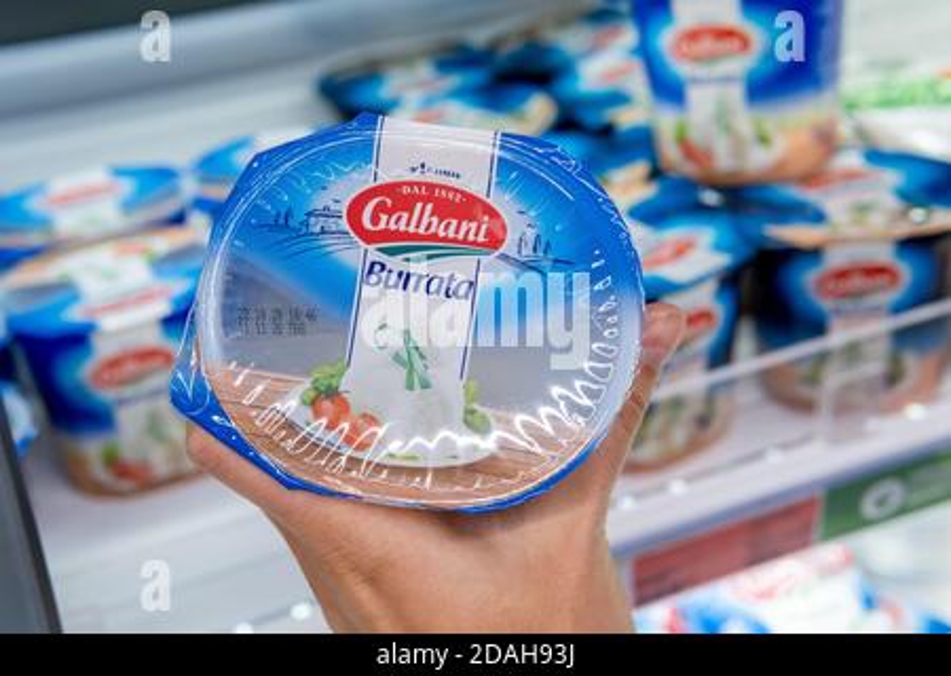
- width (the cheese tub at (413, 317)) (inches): 4.5
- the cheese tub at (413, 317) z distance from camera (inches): 19.2
